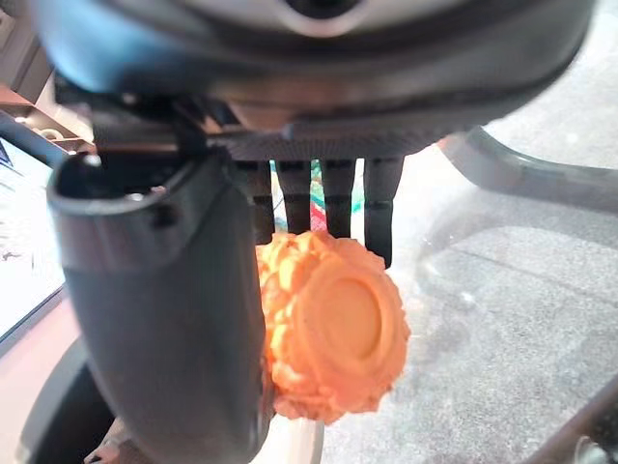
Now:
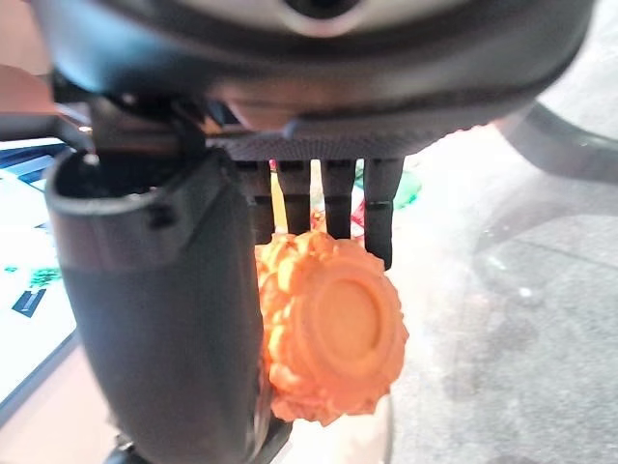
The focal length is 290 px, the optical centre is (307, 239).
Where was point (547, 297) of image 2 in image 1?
[479, 301]
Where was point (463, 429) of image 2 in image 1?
[404, 430]
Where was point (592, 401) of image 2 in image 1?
[515, 399]
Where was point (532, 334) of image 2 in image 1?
[465, 337]
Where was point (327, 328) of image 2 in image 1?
moved
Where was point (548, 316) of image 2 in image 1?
[479, 319]
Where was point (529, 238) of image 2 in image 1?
[464, 247]
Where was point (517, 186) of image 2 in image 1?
[455, 198]
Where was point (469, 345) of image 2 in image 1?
[410, 348]
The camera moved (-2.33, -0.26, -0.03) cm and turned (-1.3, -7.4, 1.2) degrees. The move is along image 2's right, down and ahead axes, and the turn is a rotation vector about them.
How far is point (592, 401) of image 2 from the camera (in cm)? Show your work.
In image 1: (515, 399)
Lens distortion: too large to triangulate
Depth ≈ 36.6 cm
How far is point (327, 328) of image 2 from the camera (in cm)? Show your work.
In image 1: it moved, so can't triangulate
Depth ≈ 11.1 cm
